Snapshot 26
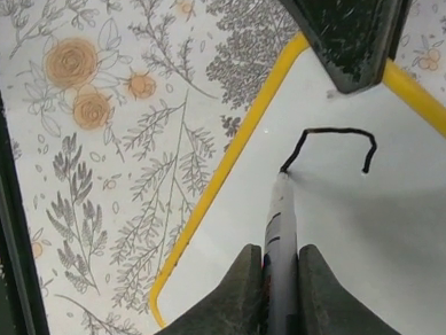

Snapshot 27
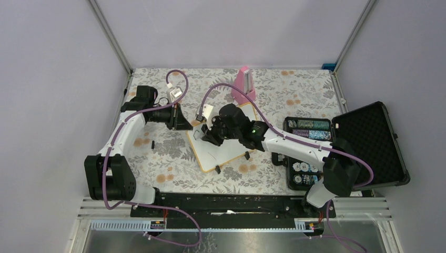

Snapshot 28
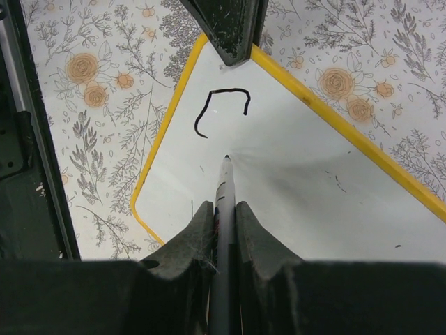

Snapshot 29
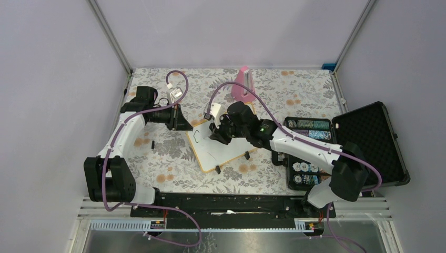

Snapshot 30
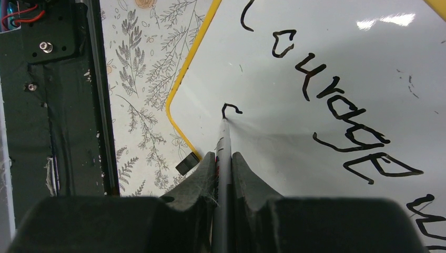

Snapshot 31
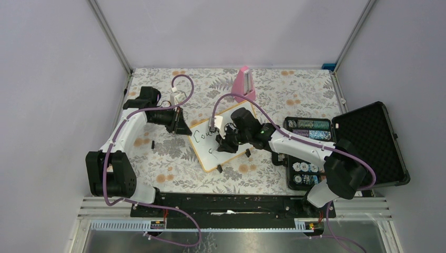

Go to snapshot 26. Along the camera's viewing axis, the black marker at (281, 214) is 156mm out.
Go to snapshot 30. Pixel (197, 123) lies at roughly 221mm from the camera.
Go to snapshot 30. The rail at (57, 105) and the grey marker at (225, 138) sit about 253mm from each other.
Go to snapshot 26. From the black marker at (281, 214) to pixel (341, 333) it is 77mm.
